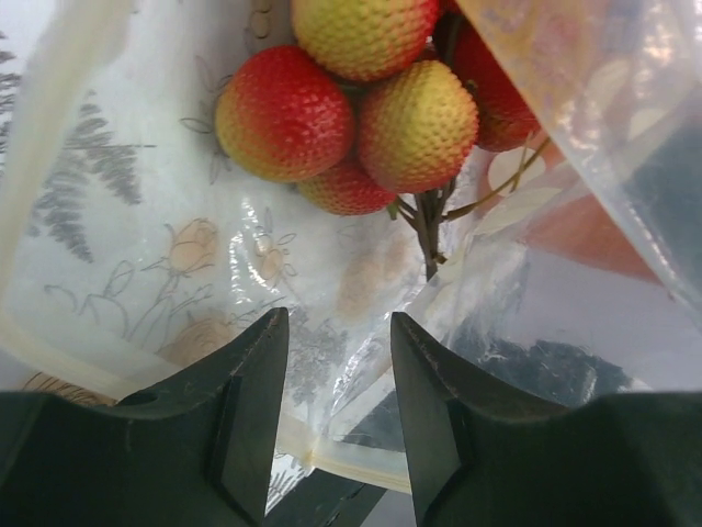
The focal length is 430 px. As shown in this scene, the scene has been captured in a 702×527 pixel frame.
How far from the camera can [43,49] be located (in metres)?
0.090

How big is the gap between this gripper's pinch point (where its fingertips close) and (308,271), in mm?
50

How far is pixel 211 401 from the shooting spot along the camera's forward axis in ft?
0.234

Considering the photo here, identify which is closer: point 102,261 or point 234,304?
point 102,261

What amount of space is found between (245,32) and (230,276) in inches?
3.12

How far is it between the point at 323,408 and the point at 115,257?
0.160 metres

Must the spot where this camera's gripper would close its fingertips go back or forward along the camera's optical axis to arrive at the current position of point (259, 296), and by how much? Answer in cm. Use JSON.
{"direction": "forward", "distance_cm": 2.1}

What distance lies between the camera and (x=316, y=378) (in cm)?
22.6

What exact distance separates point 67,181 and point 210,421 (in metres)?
0.072

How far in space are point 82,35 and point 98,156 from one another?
0.087ft

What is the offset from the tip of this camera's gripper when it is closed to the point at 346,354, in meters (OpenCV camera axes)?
(0.003, 0.032, 0.098)

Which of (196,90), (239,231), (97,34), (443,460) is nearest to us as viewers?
(443,460)

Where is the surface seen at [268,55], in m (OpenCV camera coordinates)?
(-0.020, -0.058, 0.117)

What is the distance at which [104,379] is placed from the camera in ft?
0.404

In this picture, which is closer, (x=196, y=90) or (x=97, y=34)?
(x=97, y=34)

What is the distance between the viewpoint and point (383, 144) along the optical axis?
0.124 m

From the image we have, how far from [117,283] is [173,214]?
0.025m

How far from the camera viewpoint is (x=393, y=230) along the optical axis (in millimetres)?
254

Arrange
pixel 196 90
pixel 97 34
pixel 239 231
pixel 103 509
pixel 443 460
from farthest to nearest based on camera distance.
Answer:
pixel 239 231 > pixel 196 90 > pixel 97 34 > pixel 443 460 > pixel 103 509

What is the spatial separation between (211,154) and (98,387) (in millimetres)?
76

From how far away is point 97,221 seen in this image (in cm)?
10.9

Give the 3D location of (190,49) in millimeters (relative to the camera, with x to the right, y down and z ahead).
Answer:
(-42, -60, 117)

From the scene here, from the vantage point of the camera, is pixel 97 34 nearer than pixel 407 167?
Yes

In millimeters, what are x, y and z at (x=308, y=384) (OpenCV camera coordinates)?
(-17, 61, 223)

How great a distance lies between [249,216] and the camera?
15.4cm

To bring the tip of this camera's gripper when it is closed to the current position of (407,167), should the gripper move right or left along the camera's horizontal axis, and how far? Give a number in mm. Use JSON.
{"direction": "right", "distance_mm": 20}

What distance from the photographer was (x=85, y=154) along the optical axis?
0.102 m
